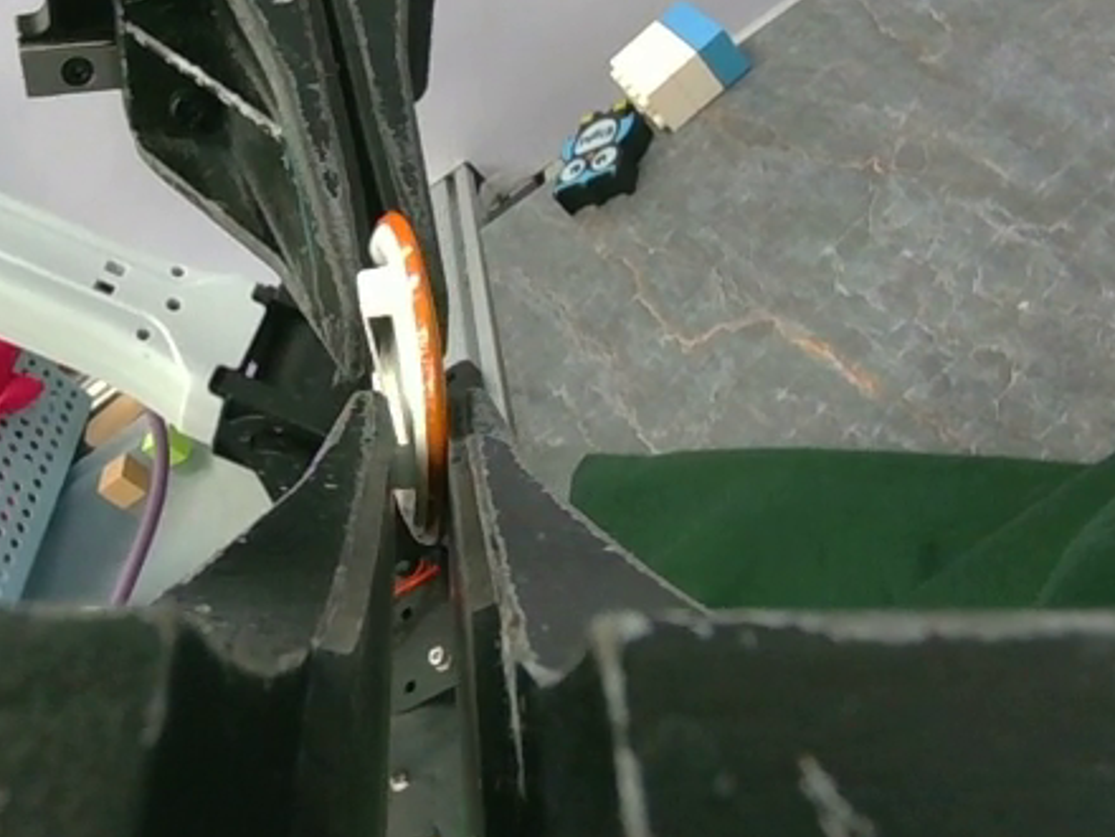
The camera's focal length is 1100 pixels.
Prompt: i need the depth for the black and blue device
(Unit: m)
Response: About 0.646 meters

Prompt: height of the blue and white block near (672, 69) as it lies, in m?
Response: About 0.031 meters

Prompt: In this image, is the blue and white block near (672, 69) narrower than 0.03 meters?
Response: Nope

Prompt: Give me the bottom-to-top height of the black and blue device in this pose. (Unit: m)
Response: About 0.018 meters

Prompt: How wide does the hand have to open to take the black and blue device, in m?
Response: About 0.063 meters

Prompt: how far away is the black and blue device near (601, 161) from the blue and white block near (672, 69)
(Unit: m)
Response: About 0.066 meters

